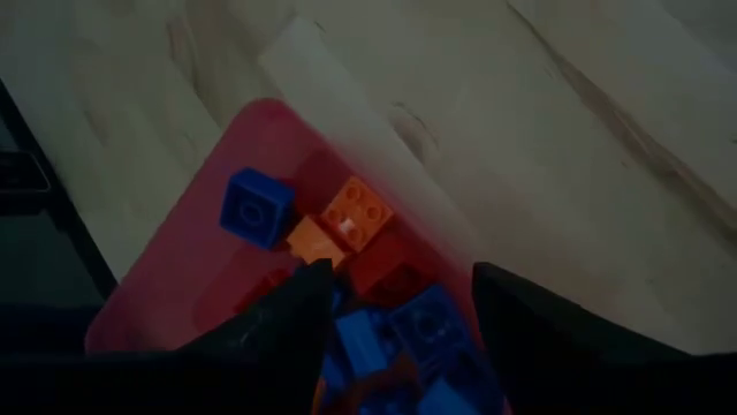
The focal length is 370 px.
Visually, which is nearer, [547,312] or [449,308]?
[547,312]

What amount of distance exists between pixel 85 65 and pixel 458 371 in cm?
36.0

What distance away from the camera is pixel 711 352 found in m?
0.175

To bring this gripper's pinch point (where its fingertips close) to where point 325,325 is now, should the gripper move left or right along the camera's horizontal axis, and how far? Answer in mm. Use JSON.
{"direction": "left", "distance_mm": 22}

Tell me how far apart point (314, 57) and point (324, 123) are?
0.044m

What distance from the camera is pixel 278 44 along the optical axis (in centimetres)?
24.7

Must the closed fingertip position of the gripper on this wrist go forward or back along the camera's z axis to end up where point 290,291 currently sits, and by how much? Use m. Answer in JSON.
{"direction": "back", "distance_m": 0.026}

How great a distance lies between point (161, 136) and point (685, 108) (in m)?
0.323

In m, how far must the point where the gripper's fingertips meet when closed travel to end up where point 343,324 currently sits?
0.102

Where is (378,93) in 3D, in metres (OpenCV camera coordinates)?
(0.004, -0.070, 0.226)

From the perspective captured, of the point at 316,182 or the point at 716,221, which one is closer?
the point at 716,221

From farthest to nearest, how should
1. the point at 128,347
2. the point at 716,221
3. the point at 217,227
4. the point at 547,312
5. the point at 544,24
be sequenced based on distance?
1. the point at 128,347
2. the point at 217,227
3. the point at 544,24
4. the point at 716,221
5. the point at 547,312

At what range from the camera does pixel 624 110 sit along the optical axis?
18.6 centimetres

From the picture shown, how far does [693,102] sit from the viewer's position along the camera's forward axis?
17.7cm

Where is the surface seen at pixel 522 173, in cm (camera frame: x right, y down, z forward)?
(8.0, -1.9, 20.1)

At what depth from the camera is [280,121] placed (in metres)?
0.246

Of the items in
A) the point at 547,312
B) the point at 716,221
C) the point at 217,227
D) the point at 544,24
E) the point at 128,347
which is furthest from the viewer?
the point at 128,347

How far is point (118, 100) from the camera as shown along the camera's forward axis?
291 mm

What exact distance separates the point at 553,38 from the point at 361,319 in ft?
0.588

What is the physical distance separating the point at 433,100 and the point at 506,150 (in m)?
0.050

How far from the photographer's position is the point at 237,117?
0.257 metres

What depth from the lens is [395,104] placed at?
0.222 metres

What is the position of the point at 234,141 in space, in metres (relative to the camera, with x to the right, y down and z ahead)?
(-0.095, -0.047, 0.257)

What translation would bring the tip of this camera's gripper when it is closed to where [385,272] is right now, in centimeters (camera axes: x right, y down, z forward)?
(-0.4, 1.4, 8.6)

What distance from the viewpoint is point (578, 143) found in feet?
0.630

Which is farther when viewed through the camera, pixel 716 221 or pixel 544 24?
pixel 544 24

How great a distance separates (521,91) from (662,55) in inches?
2.59
